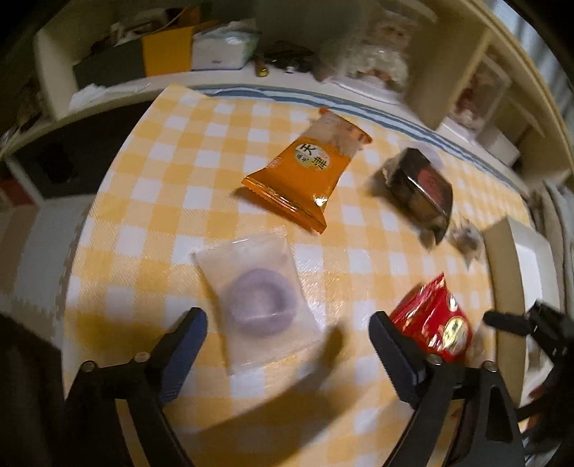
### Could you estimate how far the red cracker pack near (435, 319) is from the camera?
13 cm

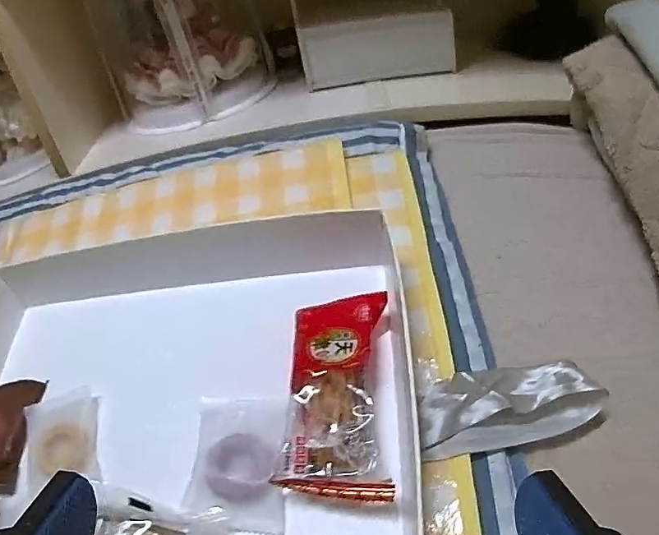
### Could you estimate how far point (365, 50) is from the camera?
52 cm

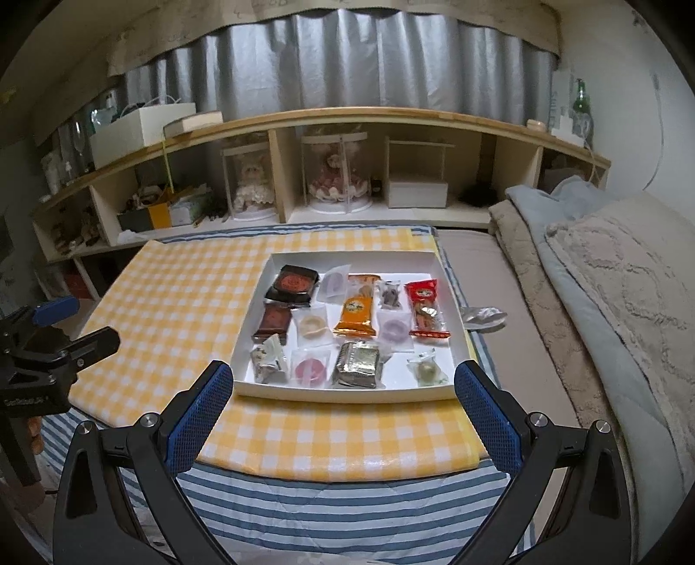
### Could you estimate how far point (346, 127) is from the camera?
60 cm

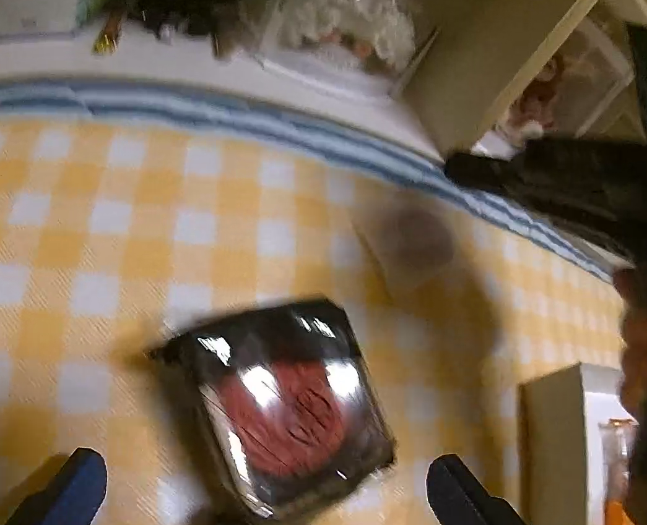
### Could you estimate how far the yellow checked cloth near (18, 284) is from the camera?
10 cm

